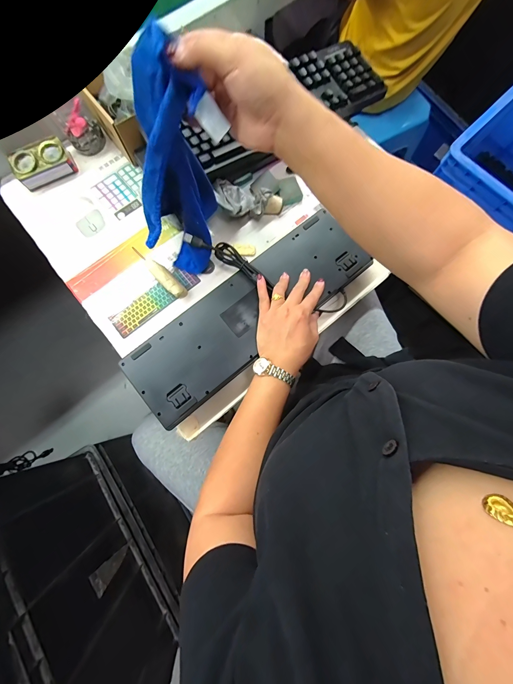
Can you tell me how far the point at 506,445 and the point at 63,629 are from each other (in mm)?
661

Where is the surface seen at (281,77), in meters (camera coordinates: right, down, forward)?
(0.021, -0.229, 0.228)

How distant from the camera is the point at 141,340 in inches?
17.81

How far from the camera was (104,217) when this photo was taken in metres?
0.49

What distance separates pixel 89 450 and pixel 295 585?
2.516 feet

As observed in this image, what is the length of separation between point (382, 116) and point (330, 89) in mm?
520

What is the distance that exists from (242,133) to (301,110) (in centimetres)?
7.1

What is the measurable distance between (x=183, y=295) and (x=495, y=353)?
0.42 metres

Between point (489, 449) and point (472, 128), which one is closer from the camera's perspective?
point (489, 449)

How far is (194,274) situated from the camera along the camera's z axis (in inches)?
18.67

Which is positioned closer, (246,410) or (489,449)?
(489,449)

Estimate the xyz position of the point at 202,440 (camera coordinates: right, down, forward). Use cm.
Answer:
(-11.7, 21.0, 57.2)

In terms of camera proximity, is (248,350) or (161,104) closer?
(161,104)

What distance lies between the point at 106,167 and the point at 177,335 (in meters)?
0.38

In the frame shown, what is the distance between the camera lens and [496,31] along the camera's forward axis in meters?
0.60

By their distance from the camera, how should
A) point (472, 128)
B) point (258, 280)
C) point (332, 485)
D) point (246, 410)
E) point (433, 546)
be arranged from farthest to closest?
point (472, 128), point (258, 280), point (246, 410), point (332, 485), point (433, 546)

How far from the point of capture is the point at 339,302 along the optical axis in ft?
1.57

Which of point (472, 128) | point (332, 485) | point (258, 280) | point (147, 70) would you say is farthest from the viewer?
point (472, 128)

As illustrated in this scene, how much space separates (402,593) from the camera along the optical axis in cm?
12.1

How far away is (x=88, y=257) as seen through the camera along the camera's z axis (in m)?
0.48

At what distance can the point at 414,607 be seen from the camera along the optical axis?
11.6cm

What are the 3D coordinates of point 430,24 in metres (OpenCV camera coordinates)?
(0.371, -0.678, 0.564)

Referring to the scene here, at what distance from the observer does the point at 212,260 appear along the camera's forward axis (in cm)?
48.2
